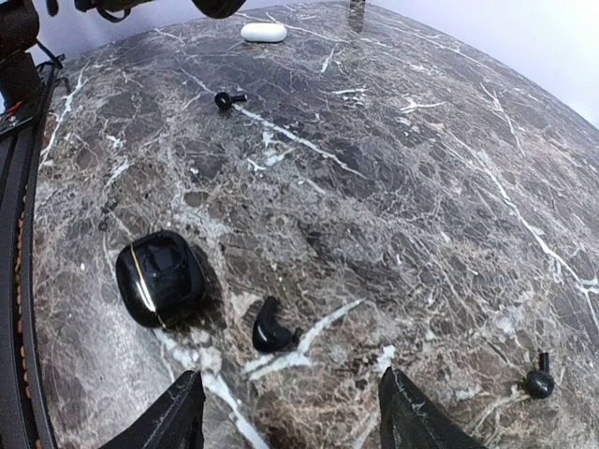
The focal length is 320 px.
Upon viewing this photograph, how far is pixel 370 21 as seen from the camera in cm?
51.6

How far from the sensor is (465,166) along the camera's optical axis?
0.240m

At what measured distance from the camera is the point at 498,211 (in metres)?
0.208

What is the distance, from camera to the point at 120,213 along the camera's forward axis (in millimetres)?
200

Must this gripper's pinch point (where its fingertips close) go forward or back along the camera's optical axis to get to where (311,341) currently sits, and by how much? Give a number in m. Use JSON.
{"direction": "forward", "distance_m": 0.056}

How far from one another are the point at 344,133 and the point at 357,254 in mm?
122

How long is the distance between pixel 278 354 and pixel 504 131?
321mm

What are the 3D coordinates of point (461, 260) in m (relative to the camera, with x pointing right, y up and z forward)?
(0.107, -0.022, 0.181)

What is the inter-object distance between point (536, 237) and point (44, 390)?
0.336 meters

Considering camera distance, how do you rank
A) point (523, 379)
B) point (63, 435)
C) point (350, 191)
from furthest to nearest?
point (350, 191) → point (523, 379) → point (63, 435)

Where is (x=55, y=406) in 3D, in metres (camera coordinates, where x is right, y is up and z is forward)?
(-0.122, -0.094, 0.117)

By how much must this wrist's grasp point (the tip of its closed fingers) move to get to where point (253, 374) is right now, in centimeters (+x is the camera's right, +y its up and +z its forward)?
(-1.8, -1.8, 4.5)

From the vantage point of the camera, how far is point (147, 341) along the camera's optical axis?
0.146 m

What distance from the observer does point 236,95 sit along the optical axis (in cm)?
30.2

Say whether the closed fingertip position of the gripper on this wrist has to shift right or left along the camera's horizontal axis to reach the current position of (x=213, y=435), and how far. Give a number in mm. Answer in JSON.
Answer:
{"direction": "left", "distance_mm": 35}

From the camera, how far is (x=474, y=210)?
208 mm

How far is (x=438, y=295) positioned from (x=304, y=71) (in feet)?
0.945

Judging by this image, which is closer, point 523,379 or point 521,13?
point 523,379

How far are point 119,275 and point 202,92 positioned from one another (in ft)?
0.757

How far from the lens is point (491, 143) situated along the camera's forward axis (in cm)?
26.6

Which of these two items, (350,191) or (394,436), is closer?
(394,436)

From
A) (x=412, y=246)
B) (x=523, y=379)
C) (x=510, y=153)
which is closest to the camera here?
(x=523, y=379)

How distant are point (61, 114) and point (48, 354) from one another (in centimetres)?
29.2

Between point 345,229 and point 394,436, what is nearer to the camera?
point 394,436

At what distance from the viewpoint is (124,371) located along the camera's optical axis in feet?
0.441

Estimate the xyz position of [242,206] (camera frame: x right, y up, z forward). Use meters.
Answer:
(-0.031, 0.012, 0.206)

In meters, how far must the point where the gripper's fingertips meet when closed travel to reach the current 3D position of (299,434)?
0.049
